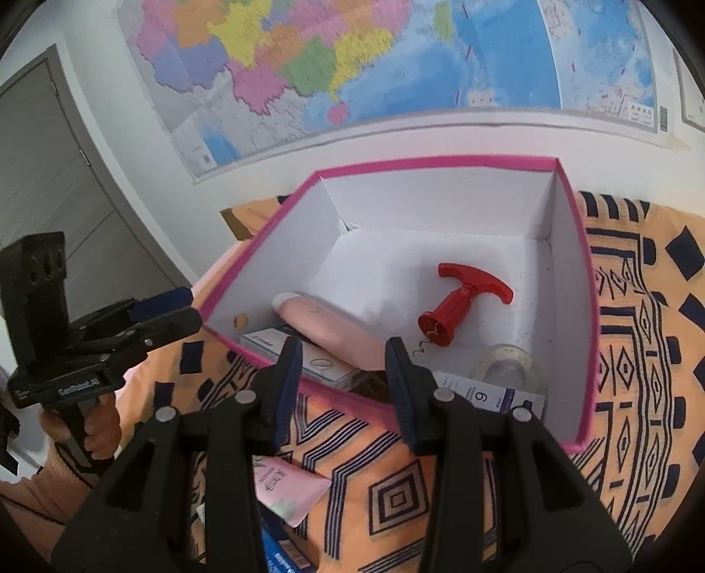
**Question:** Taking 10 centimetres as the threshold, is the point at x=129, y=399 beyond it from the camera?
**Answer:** Yes

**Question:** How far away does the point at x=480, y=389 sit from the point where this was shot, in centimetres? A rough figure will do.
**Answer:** Around 16 centimetres

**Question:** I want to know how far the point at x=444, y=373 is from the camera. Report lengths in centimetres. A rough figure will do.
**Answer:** Around 18 centimetres

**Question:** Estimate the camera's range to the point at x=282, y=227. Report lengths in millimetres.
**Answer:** Around 293 millimetres

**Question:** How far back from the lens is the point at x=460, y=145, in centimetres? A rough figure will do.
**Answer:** Around 26 centimetres

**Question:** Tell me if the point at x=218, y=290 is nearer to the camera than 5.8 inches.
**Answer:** No

